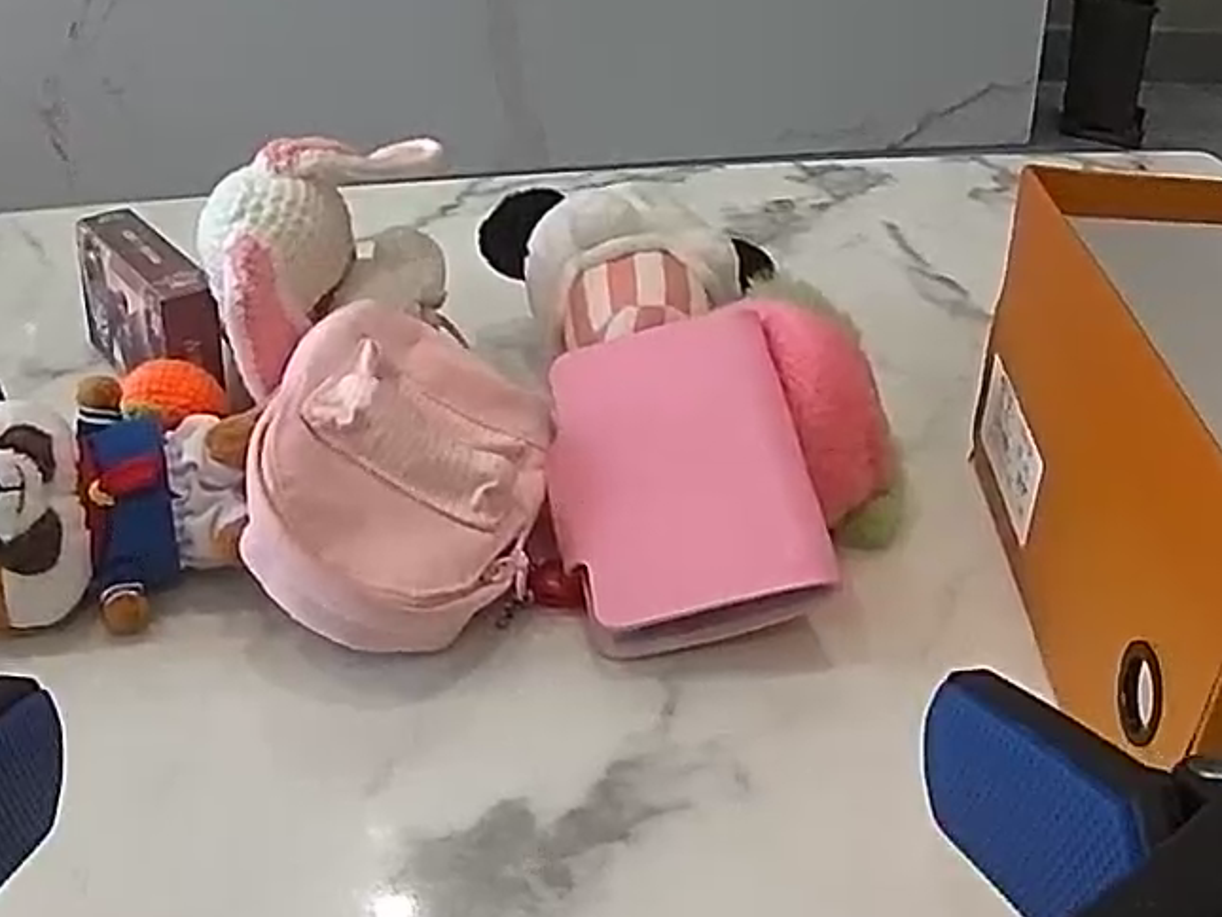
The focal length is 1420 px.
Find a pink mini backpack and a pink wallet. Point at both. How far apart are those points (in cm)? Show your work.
Pink mini backpack: at (400, 484), depth ≈ 41.4 cm
Pink wallet: at (684, 503), depth ≈ 41.8 cm
Gap across the image ≈ 8.4 cm
Depth gap = 41.8 - 41.4 = 0.4 cm
Distance = sqrt(gap across the image^2 + depth gap^2) = sqrt(8.4^2 + 0.4^2) = 8.4 cm
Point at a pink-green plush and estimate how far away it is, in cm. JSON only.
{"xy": [845, 398], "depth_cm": 44.2}
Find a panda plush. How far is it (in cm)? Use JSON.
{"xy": [618, 256], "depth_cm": 51.1}
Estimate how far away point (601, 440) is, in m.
0.441
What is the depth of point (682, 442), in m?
0.430
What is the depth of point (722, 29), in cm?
176.1
